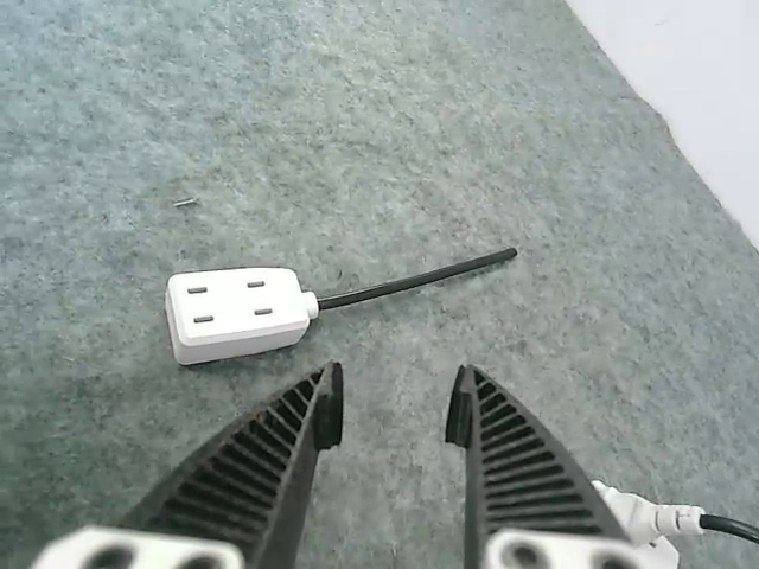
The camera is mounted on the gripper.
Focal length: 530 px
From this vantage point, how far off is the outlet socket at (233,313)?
approx. 199 mm
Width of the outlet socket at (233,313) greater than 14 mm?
yep
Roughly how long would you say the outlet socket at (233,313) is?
approx. 58 mm
